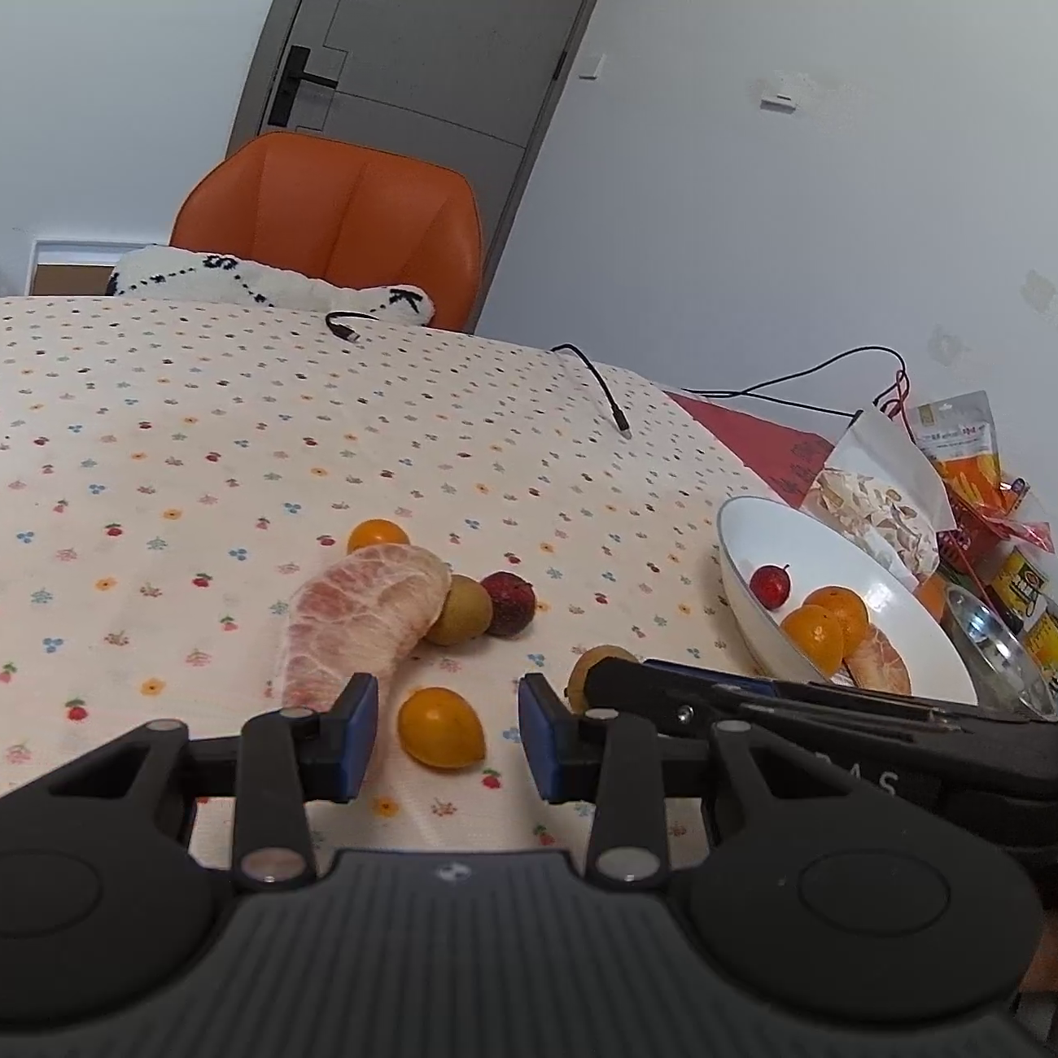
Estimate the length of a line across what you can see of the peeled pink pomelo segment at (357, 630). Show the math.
Real size ≈ 4.0 cm
Edge pixels: (296, 592), (402, 659)
Size in pixels = sqrt((402 - 296)^2 + (659 - 592)^2) = 125 px
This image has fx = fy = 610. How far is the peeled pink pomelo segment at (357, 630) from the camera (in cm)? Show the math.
Distance = focal length * real size / size in pixels = 610 * 4.0 / 125 = 19.5 cm
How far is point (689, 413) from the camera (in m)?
0.62
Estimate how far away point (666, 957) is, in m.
0.04
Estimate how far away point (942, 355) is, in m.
0.67
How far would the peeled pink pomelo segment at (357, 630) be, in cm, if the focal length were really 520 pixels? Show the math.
Distance = focal length * real size / size in pixels = 520 * 4.0 / 125 = 16.6 cm
